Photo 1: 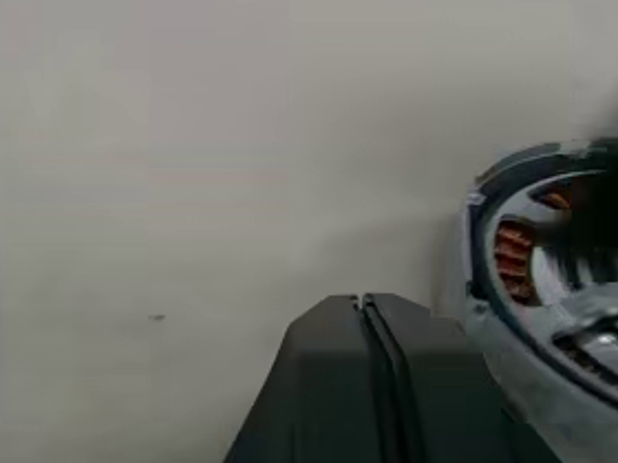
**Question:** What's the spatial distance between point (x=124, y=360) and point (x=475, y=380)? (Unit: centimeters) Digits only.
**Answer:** 10.2

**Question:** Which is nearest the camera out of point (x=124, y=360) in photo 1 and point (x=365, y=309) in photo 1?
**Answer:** point (x=365, y=309) in photo 1

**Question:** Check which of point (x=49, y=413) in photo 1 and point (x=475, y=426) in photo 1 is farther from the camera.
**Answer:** point (x=49, y=413) in photo 1

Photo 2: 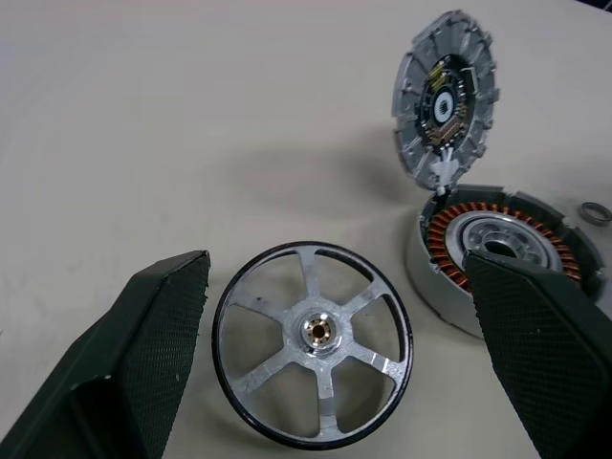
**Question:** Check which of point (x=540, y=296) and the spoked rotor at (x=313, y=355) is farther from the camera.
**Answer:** spoked rotor at (x=313, y=355)

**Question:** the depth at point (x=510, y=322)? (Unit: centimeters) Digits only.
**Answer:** 8.1

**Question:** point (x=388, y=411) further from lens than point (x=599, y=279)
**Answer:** Nope.

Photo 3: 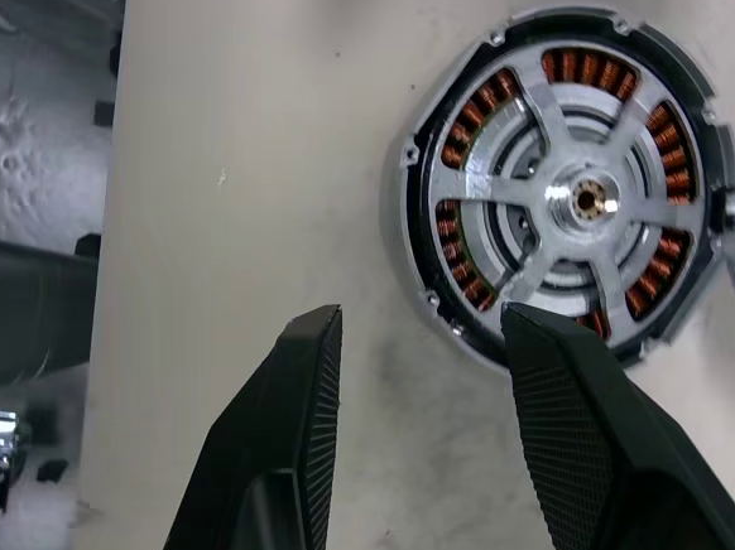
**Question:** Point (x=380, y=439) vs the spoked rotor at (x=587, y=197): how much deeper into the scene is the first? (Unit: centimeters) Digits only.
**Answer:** 2.3

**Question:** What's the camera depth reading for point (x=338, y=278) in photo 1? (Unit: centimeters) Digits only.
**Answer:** 18.8

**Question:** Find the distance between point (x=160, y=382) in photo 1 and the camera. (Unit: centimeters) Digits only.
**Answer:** 15.9

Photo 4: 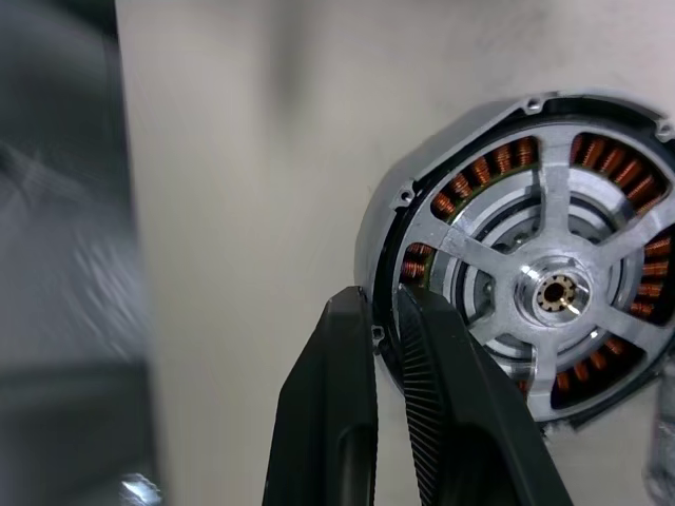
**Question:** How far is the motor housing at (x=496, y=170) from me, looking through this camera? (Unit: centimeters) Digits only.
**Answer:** 10.5

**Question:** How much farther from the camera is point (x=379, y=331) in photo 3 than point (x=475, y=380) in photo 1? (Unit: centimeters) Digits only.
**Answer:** 7.2

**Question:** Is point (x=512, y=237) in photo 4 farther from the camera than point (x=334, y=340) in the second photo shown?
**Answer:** Nope.

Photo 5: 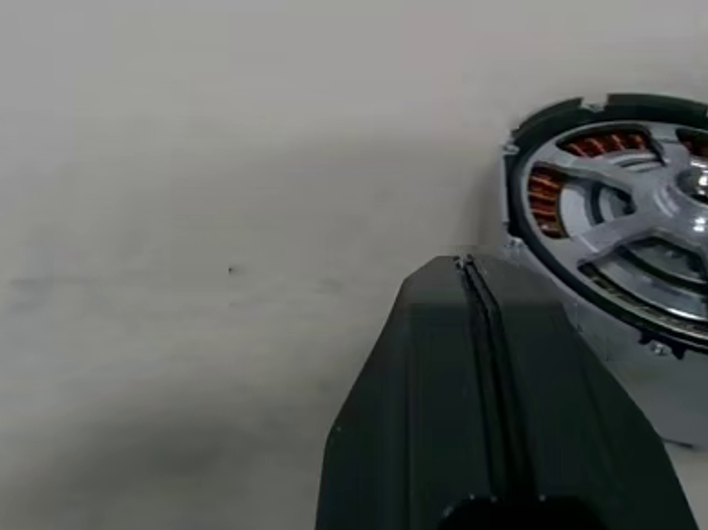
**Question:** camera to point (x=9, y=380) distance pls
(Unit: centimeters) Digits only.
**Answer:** 14.5

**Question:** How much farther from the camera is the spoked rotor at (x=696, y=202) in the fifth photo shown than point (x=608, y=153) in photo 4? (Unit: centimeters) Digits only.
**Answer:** 4.9

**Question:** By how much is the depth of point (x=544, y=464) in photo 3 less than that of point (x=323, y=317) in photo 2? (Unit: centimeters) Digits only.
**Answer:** 6.8

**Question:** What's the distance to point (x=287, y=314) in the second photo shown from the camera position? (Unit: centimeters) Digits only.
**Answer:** 14.7

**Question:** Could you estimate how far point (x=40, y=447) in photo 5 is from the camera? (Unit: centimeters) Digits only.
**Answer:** 13.4

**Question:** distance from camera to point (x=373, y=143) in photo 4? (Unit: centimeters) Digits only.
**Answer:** 13.8

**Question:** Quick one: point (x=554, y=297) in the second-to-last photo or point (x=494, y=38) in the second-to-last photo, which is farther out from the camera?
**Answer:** point (x=494, y=38) in the second-to-last photo

